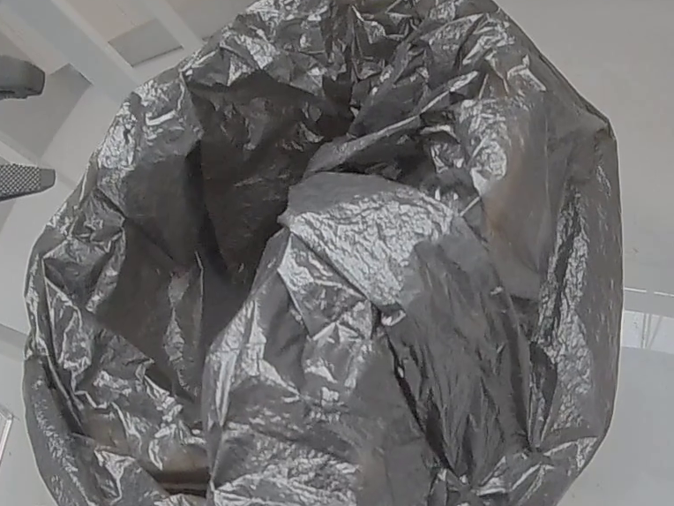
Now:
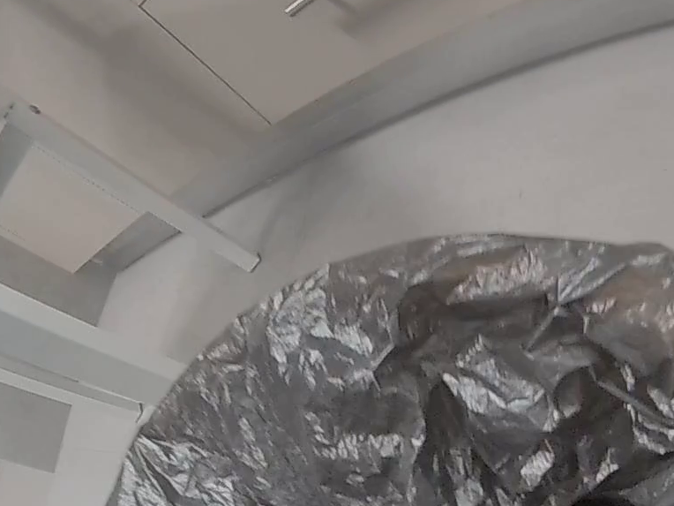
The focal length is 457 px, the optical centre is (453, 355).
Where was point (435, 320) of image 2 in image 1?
[348, 7]
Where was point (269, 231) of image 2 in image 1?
hidden
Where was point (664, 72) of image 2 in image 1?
[608, 10]
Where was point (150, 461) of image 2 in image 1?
[178, 74]
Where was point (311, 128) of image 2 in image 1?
out of view
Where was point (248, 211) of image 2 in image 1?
hidden
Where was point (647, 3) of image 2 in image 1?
out of view
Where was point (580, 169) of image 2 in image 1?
hidden
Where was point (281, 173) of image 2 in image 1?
hidden
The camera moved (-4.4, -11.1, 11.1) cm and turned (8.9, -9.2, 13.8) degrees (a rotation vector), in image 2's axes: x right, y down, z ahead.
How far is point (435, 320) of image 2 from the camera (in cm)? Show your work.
In image 1: (348, 7)
Lens distortion: too large to triangulate
Depth by eye ≈ 9.0 cm
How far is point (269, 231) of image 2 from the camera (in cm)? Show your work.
In image 1: hidden, so can't triangulate
Depth by eye ≈ 65.8 cm
